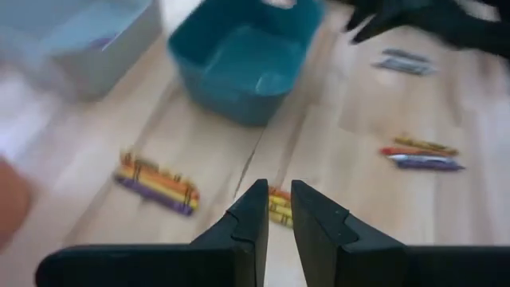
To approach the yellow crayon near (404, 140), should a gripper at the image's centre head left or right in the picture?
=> right
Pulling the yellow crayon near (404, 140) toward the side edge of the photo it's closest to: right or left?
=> right
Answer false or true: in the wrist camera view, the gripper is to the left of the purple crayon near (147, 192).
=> false
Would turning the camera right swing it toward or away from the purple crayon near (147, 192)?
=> away from
